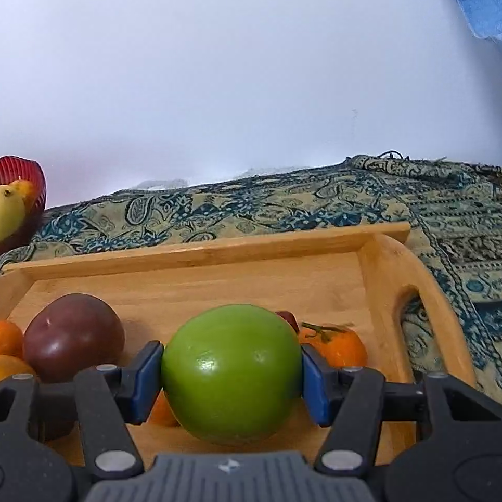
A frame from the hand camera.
- How should the green apple at (230, 367) be displaced, using the camera's left/right, up/down and forward/back directions, so that it sits where the tray at (358, 278) is?
(1) 9 centimetres to the right, 2 centimetres up and 14 centimetres forward
(2) 9 centimetres to the left, 2 centimetres up and 14 centimetres forward
- 1
- Is the green apple narrow enough to fit between gripper fingers opened all the way to 2 centimetres?
(1) No
(2) Yes
- 1
